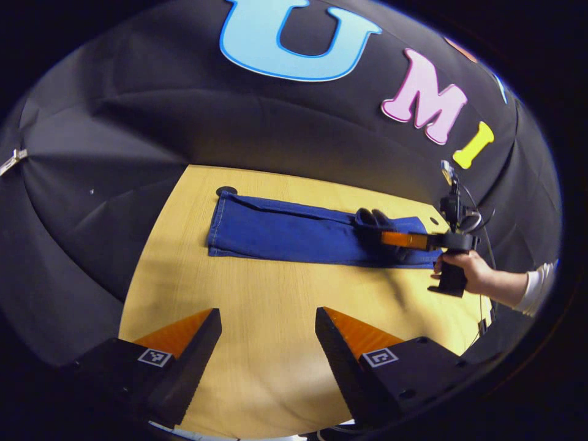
Check whether the distance from the camera to pixel 345,192 is below 40 cm. Answer yes or no.
Answer: no
Report the depth value at pixel 376,293. Measure in cm. No need to be exact.
Answer: 35 cm
What's the distance to pixel 389,166 from the camera position? Measure in cm. No need to be exact.
Answer: 58 cm
Figure out whether pixel 342,298 or pixel 378,169 is nearer the camera.
Answer: pixel 342,298
How far is pixel 389,166 located from pixel 147,339? Measure in cm. No need to be exact.
Answer: 71 cm
Can you tell how far pixel 174,172 is from the camera? Measure in cm. No need to be exact.
Answer: 46 cm
Tell me the distance from the camera to pixel 147,339. Measure in cm. No need to be exact.
Answer: 7 cm
Estimate, in the real 3D scene, the distance from pixel 376,293 to pixel 174,172. Measure in cm. No need to be exact.
Answer: 61 cm
